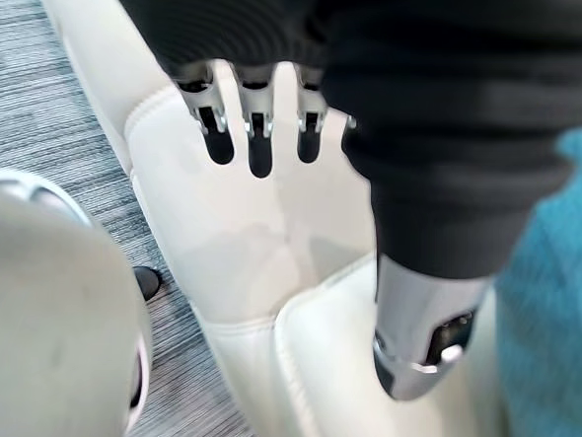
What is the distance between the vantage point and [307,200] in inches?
9.77

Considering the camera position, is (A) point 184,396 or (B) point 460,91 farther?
(A) point 184,396

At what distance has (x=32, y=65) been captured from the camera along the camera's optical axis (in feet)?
1.836

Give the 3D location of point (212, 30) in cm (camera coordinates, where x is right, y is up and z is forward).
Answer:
(-1.8, 4.4, 7.0)

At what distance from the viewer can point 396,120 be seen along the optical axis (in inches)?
2.26

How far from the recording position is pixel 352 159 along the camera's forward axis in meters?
0.069

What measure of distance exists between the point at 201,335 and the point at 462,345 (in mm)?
593

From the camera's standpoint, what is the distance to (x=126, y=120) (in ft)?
0.959

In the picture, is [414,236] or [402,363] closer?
[414,236]

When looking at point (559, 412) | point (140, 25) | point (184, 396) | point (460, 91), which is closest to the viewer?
point (460, 91)

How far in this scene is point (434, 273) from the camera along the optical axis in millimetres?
68

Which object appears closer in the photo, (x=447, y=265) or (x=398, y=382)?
(x=447, y=265)

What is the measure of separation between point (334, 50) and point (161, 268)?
1.968ft

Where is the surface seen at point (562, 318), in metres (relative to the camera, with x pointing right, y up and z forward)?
(0.133, -0.049, 0.144)

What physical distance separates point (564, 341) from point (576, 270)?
3.6cm

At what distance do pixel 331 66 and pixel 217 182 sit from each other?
19.4cm

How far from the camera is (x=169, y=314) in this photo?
0.576 meters

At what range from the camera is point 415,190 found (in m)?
0.060

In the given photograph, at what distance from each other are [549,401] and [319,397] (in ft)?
0.438

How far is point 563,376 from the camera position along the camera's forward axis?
14.4cm

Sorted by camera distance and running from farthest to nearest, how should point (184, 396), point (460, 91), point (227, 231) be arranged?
1. point (184, 396)
2. point (227, 231)
3. point (460, 91)

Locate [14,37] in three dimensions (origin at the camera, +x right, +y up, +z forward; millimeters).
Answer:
(-516, 337, 555)
